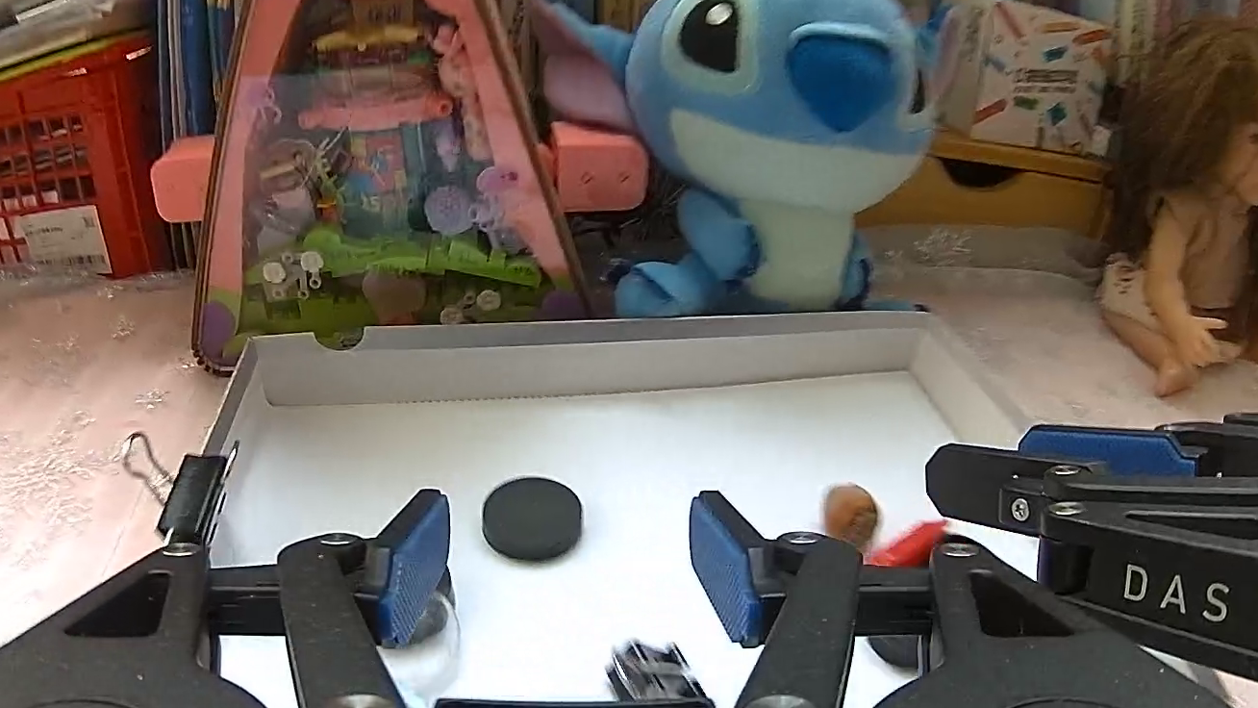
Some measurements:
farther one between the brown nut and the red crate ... the red crate
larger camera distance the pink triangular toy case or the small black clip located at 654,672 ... the pink triangular toy case
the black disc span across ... 1.3 inches
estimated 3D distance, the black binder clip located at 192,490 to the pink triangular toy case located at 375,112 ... 6.3 inches
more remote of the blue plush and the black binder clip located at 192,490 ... the blue plush
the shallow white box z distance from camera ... 11.4 inches
